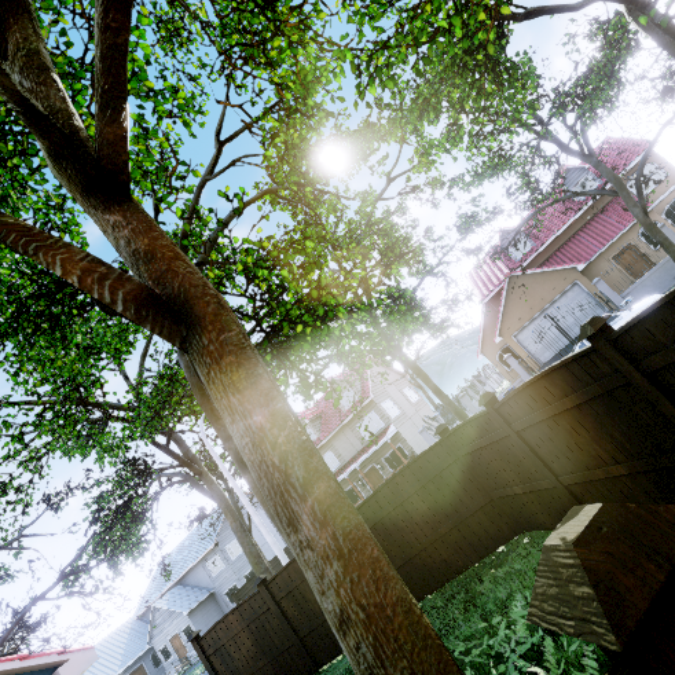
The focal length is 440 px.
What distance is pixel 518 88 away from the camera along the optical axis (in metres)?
9.74

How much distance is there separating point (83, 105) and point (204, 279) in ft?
14.9

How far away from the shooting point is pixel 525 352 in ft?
89.7

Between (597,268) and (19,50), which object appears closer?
(19,50)

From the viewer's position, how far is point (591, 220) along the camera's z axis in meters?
29.9

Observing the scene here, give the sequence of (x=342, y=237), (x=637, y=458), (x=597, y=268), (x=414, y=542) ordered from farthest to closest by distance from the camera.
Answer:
(x=597, y=268)
(x=342, y=237)
(x=414, y=542)
(x=637, y=458)

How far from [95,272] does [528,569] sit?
780 centimetres

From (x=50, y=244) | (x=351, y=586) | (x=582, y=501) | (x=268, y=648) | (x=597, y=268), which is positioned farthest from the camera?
(x=597, y=268)

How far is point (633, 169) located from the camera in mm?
28440

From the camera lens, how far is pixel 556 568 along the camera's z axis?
3.31 ft

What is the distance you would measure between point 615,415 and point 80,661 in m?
10.1

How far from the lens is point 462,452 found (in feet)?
30.0

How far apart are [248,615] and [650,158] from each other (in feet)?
112

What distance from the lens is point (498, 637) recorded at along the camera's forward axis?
621 cm

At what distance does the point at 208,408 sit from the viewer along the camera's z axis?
36.1ft

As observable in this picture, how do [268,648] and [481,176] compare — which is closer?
[268,648]

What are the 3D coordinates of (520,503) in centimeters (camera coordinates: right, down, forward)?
(347, 312, 841)

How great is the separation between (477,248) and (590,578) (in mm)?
26835

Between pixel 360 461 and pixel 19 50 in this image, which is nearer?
pixel 19 50

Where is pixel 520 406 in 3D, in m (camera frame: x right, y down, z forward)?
(2.77, 1.02, 6.61)

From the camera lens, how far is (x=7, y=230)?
335cm

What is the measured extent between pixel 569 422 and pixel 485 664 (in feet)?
11.5

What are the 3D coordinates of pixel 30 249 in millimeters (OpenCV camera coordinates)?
(-2263, -665, 3335)
